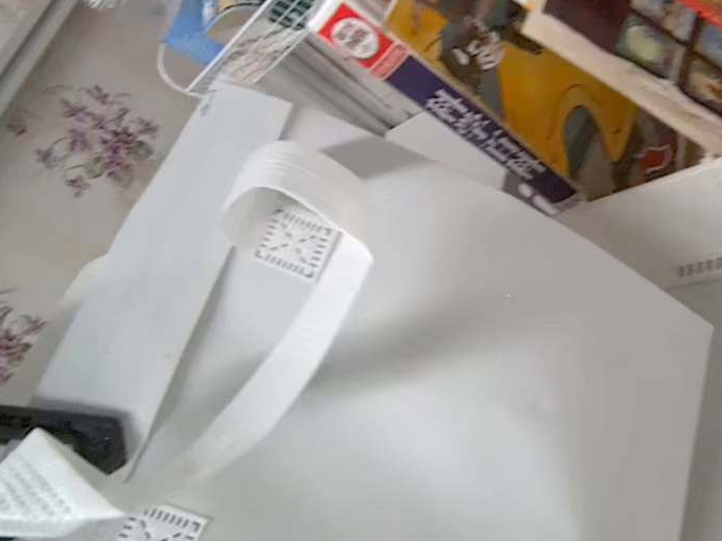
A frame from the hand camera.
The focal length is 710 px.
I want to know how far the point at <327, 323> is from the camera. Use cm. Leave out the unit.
25.7
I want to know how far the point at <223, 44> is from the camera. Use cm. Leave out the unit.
65.2
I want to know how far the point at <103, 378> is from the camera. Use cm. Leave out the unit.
27.5
